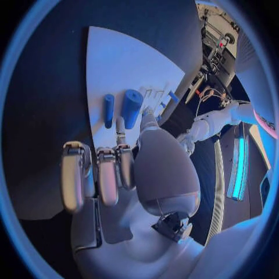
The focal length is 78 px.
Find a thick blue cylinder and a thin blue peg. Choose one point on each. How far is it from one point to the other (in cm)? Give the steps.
Thick blue cylinder: at (131, 108), depth: about 12.5 cm
Thin blue peg: at (109, 109), depth: about 10.6 cm
Offset in the image plane: about 3.1 cm
Depth offset = 12.5 - 10.6 = 1.9 cm
Straight-line distance = sqrt(offset in the image plane^2 + depth offset^2) = sqrt(3.1^2 + 1.9^2) = 3.6 cm
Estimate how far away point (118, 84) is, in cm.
10.6
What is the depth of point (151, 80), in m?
0.153
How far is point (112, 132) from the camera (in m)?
0.180
